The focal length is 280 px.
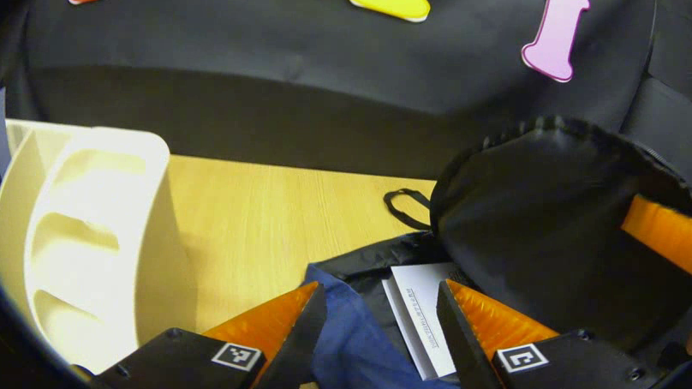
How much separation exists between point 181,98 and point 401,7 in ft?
1.364

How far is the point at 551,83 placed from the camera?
406 mm

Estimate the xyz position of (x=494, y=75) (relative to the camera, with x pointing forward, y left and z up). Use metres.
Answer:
(0.426, -0.286, 0.265)

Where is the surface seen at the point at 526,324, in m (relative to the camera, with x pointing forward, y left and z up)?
(0.085, -0.073, -0.066)

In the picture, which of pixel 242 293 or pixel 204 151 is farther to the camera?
pixel 204 151

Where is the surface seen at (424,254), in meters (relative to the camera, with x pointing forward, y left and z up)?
(0.339, -0.101, -0.092)

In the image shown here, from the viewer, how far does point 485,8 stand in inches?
13.41

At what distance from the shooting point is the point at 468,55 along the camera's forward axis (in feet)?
1.331

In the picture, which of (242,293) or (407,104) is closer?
(242,293)

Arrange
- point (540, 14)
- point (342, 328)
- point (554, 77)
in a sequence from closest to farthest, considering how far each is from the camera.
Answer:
point (342, 328)
point (540, 14)
point (554, 77)

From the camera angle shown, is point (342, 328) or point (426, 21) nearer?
point (342, 328)

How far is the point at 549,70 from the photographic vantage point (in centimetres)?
38.6

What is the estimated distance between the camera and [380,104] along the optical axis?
1.519 feet

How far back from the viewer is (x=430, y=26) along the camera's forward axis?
1.225ft

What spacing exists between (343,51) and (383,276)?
39.2cm

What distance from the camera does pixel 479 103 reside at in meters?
0.469

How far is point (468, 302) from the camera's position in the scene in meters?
0.114

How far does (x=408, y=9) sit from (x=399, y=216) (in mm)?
417

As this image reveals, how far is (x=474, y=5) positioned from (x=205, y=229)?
2.035ft

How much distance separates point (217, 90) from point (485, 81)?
0.500m

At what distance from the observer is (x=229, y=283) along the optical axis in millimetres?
292

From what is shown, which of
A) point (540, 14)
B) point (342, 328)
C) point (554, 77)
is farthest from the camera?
point (554, 77)

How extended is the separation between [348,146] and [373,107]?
0.099 meters
